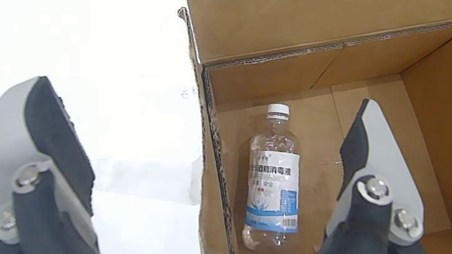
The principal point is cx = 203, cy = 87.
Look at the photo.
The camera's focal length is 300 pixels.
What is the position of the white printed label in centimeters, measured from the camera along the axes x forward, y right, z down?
(35.4, 7.7, 12.3)
